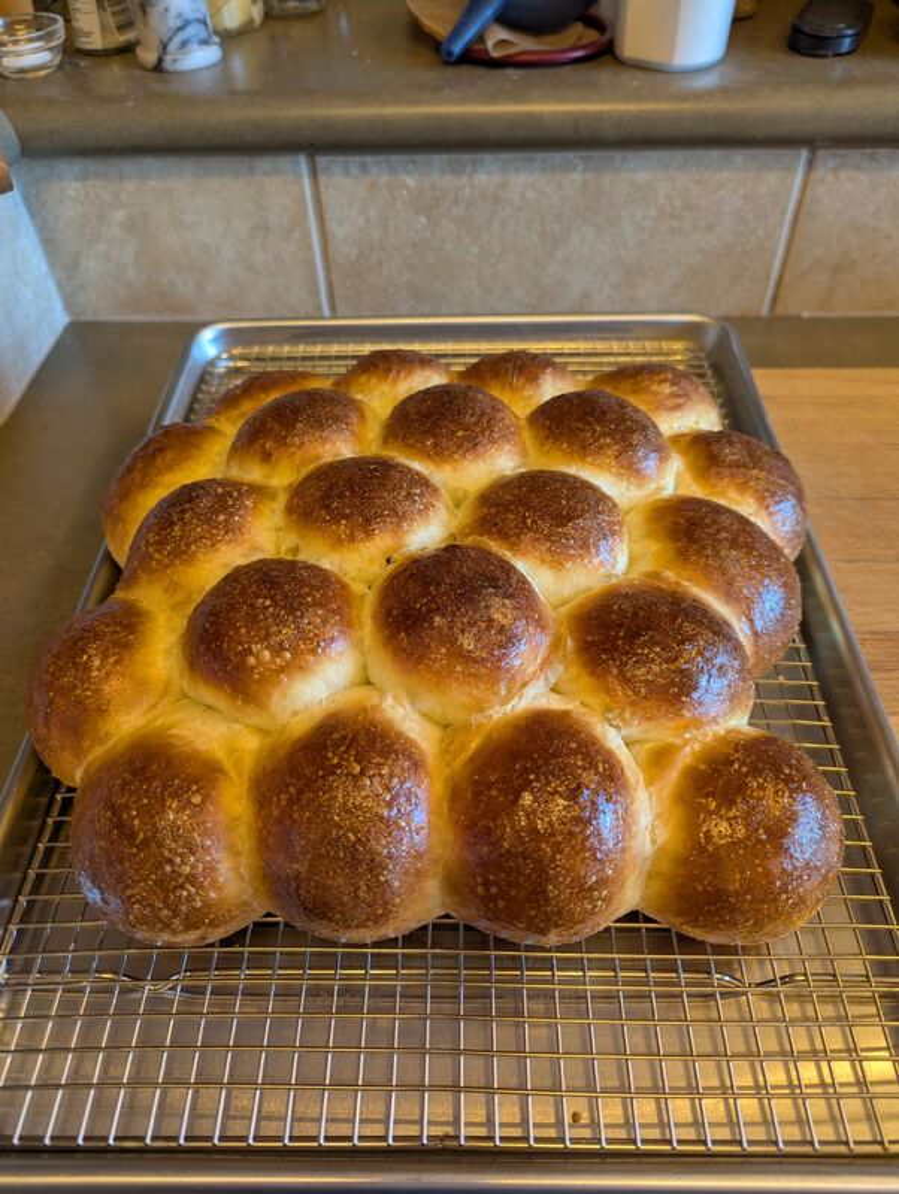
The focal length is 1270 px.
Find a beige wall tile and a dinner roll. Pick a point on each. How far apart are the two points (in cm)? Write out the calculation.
Beige wall tile: pixel (554, 230), depth ≈ 77.5 cm
Dinner roll: pixel (351, 820), depth ≈ 44.5 cm
Difference across the image ≈ 31.9 cm
Depth difference = 77.5 - 44.5 = 33.0 cm
Total distance = sqrt(difference across the image^2 + depth difference^2) = sqrt(31.9^2 + 33.0^2) = 45.9 cm
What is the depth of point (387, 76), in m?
0.738
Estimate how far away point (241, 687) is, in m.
0.472
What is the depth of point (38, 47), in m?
0.729
